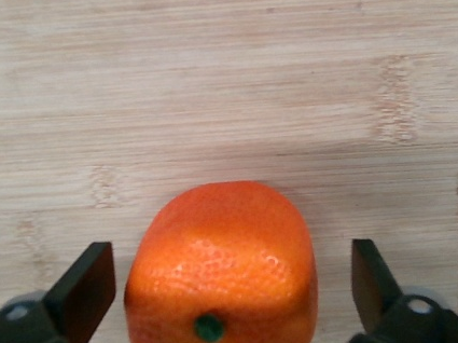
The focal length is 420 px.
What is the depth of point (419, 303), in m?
0.105
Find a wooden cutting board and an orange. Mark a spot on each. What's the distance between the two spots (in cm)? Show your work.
Wooden cutting board: pixel (366, 92), depth ≈ 17.0 cm
Orange: pixel (222, 284), depth ≈ 12.4 cm
Difference across the image ≈ 8.0 cm
Depth difference = 17.0 - 12.4 = 4.6 cm
Distance = sqrt(difference across the image^2 + depth difference^2) = sqrt(8.0^2 + 4.6^2) = 9.2 cm
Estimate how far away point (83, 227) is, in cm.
18.0
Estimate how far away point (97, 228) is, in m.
0.180
